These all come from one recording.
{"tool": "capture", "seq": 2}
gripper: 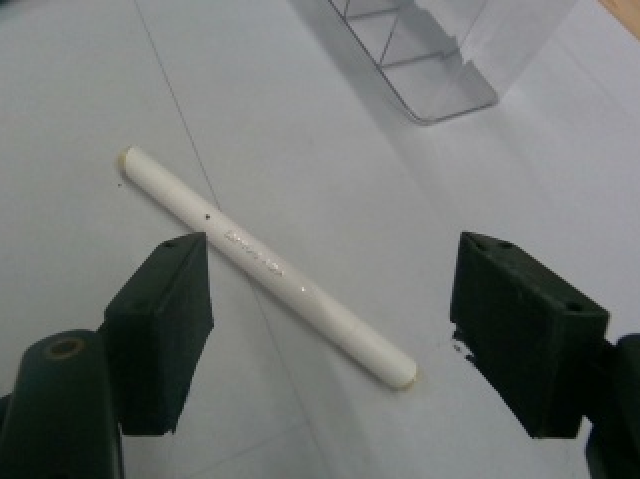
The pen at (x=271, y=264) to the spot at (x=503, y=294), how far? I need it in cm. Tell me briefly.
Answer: They're about 9.6 cm apart.
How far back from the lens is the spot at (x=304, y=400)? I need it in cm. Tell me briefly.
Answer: About 15.6 cm.
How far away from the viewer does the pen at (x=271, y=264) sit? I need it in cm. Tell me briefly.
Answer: It's roughly 16.5 cm from the lens.
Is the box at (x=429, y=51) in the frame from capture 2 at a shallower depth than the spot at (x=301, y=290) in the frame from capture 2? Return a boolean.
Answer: False
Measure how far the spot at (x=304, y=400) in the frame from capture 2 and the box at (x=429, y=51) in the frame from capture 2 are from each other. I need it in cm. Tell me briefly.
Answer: It's about 16.0 cm.
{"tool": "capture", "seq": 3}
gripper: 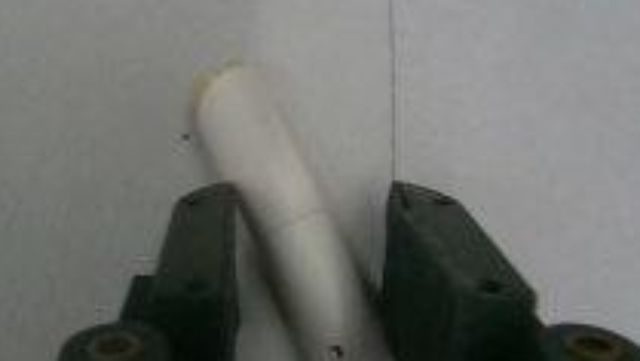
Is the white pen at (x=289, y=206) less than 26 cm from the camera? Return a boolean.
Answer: True
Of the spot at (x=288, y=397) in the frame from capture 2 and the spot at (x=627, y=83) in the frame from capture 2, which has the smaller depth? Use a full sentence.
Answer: That would be the spot at (x=288, y=397) in the frame from capture 2.
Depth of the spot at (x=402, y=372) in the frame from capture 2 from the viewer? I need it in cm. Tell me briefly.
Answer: Somewhere near 15.7 cm.
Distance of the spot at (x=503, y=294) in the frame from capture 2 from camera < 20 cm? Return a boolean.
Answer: True
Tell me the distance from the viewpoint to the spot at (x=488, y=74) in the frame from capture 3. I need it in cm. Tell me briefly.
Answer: The depth is 12.1 cm.
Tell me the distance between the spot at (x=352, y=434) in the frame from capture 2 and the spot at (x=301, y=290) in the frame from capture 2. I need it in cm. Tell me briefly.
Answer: 5.4 cm
